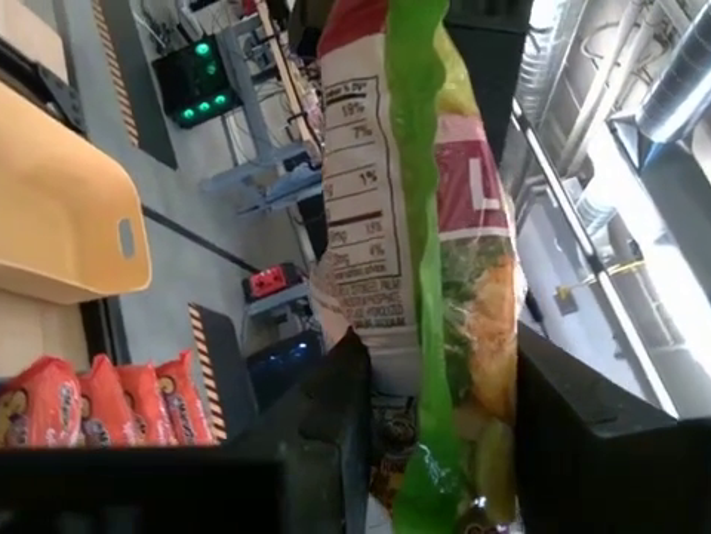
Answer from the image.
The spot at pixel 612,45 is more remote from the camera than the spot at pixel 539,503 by 2.62 meters.
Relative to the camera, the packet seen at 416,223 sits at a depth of 0.08 meters.
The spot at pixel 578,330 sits 3.69 meters from the camera.
